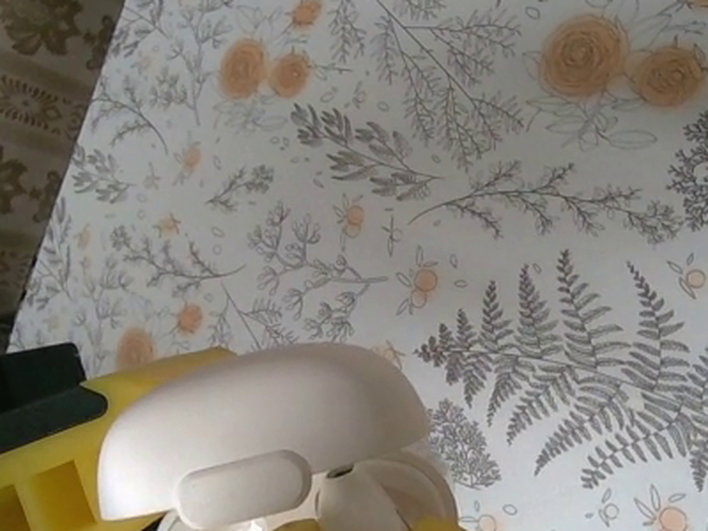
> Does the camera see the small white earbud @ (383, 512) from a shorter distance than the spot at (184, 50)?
yes
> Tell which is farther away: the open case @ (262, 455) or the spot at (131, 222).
the spot at (131, 222)
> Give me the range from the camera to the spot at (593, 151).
31.8 cm
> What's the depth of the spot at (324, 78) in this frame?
41.0 cm
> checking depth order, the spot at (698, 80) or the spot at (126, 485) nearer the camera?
the spot at (126, 485)
